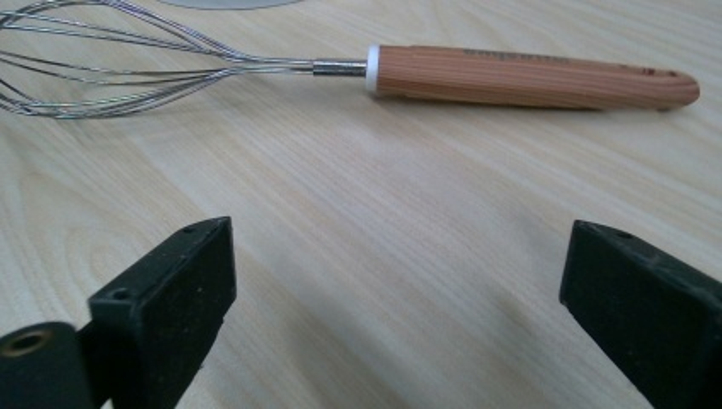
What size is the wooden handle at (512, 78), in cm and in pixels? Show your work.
Actual size ≈ 12.3 cm
Edge pixels: (369, 68), (698, 93)
Size in pixels = √((698 - 369)² + (93 - 68)²) = 330 px
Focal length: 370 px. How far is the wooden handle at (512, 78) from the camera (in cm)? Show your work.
Depth = focal length · actual size / size in pixels = 370 · 12.3 / 330 = 13.8 cm
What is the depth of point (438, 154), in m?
0.141
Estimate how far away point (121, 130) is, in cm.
15.5
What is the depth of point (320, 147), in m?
0.146
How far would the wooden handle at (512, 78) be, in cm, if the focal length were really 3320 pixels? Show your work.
Depth = focal length · actual size / size in pixels = 3320 · 12.3 / 330 = 123.7 cm
